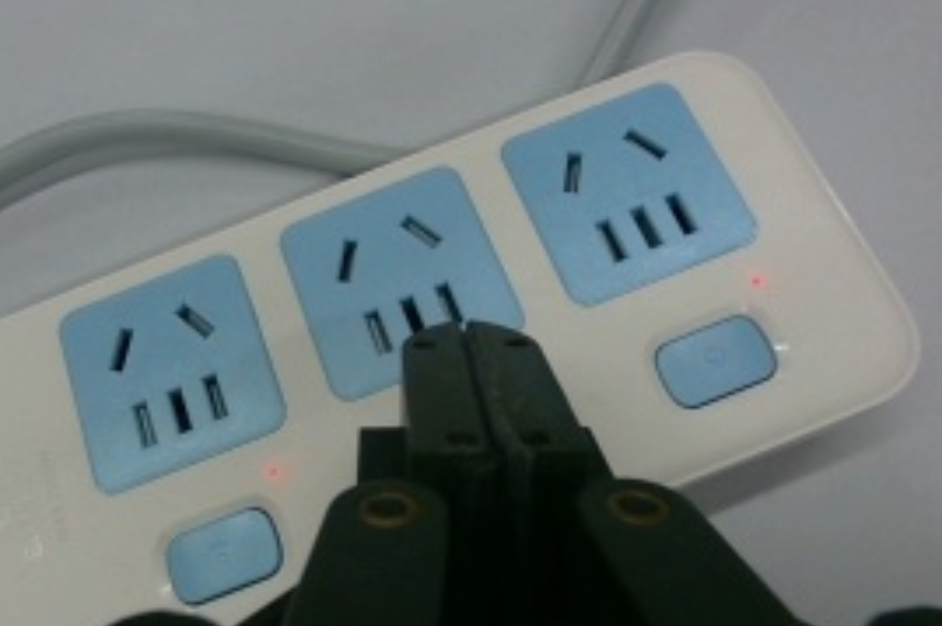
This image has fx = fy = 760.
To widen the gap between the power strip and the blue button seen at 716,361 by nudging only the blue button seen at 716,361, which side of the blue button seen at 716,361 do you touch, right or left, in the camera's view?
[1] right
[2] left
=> 2
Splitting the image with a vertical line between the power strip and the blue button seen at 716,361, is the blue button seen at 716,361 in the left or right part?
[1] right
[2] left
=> 1
